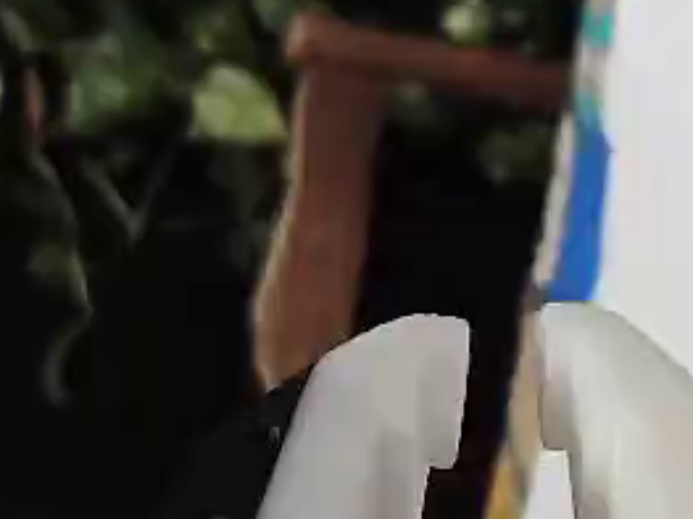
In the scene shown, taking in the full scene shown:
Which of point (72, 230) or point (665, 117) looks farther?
point (72, 230)

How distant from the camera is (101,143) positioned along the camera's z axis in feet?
3.30

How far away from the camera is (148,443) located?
1185 millimetres

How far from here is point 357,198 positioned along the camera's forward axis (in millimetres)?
846

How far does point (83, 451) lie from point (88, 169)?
0.924 feet

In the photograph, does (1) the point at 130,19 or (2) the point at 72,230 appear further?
(2) the point at 72,230

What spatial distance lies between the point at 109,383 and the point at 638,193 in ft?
2.25

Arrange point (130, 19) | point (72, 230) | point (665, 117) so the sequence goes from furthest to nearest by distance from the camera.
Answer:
point (72, 230)
point (130, 19)
point (665, 117)

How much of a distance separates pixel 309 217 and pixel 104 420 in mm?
404

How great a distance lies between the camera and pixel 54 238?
1.05m

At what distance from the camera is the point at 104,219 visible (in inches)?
41.06

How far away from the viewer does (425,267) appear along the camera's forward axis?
1121 mm

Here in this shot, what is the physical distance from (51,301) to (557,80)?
1.523 feet

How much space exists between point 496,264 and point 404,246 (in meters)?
0.07

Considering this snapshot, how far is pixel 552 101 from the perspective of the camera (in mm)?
825

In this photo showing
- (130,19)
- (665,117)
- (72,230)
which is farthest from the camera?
(72,230)

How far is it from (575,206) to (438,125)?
0.46 metres

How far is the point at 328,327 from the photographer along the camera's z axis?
2.788ft

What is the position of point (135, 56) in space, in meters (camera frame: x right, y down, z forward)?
(-0.143, -0.135, 0.963)

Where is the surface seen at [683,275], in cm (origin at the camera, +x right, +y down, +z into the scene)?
(11.8, 0.7, 50.1)

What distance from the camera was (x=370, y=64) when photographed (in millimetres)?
821

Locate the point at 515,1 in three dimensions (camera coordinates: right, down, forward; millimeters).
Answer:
(115, -176, 975)
